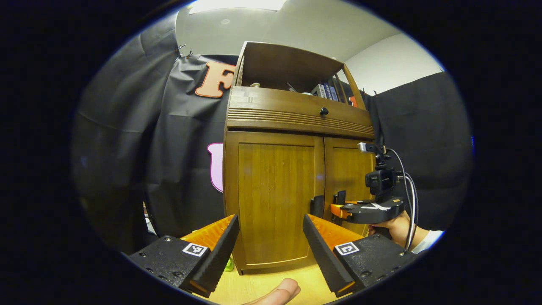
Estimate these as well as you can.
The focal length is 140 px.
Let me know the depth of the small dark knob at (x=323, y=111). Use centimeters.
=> 35.1 centimeters
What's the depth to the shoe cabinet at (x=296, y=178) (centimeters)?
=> 34.1 centimeters
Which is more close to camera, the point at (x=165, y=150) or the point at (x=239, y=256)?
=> the point at (x=239, y=256)
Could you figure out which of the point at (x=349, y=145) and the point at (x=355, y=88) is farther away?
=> the point at (x=355, y=88)
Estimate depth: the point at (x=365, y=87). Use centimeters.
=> 108.6 centimeters
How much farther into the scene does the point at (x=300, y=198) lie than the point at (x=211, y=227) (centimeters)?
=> 22.7 centimeters
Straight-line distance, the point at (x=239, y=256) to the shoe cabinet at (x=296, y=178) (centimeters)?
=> 31.6 centimeters
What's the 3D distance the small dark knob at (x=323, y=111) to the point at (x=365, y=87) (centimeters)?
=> 142.3 centimeters
